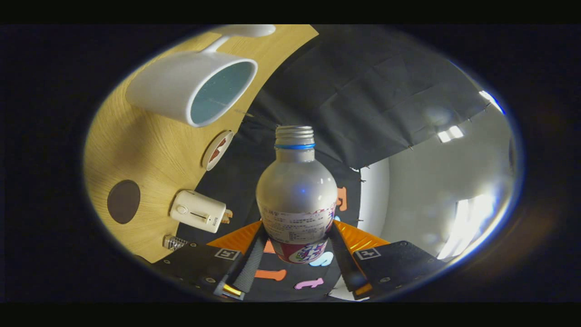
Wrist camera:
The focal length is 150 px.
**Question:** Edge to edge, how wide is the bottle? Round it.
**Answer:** around 6 cm

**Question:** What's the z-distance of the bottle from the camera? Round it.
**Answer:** around 9 cm

